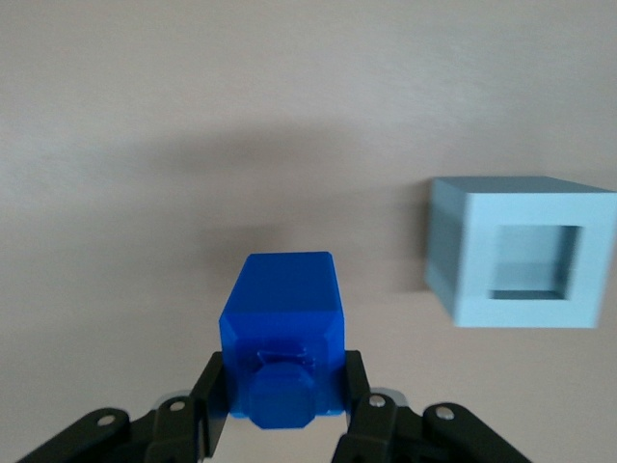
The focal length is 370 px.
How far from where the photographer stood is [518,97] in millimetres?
282

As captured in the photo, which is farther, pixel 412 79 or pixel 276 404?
pixel 412 79

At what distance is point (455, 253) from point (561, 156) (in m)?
0.131

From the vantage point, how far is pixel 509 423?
0.358 metres

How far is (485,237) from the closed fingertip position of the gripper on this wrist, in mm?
151

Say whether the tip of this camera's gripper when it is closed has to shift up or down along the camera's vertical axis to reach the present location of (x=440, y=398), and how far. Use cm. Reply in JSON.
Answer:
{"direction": "down", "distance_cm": 10.6}

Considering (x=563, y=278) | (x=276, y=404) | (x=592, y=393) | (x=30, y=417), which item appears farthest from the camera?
(x=30, y=417)

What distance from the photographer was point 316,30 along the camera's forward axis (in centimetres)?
27.4

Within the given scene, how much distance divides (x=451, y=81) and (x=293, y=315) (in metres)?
0.234

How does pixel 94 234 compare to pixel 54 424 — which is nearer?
pixel 94 234

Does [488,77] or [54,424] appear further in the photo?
[54,424]

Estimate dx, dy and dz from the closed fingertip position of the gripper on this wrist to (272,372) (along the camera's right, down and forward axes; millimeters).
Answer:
(-4, -6, -31)

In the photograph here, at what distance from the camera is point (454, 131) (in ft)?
0.950

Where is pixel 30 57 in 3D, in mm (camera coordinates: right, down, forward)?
(-218, -135, 285)

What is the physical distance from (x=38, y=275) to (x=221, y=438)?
23.2cm

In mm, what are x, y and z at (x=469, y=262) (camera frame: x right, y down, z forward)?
(101, 20, 239)

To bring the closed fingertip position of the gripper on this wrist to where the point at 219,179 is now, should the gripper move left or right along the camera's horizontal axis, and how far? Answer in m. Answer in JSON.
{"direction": "left", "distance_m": 0.067}

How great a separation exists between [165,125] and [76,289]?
0.567 ft

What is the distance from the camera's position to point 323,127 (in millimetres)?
292

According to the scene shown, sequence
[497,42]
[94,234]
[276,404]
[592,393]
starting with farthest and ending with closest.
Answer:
[592,393]
[94,234]
[497,42]
[276,404]

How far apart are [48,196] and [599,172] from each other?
0.454 meters

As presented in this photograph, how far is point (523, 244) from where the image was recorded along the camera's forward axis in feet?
0.788

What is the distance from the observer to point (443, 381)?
348 millimetres

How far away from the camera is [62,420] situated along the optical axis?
37.2 cm

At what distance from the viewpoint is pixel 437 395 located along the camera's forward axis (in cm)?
35.2

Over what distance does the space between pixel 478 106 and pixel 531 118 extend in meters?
0.043

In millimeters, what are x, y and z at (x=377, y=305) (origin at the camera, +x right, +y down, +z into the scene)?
(57, 65, 329)
